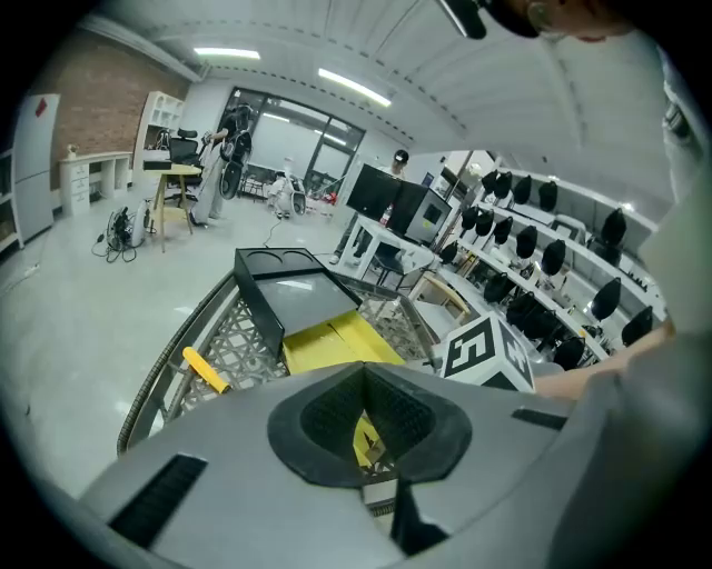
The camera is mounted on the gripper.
How far from the camera would you say the box at column 324, row 346 is? In cm, please. (Use "not visible" if it's out of view.)
=> 32 cm
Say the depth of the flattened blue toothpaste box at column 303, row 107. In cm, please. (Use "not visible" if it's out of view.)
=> not visible
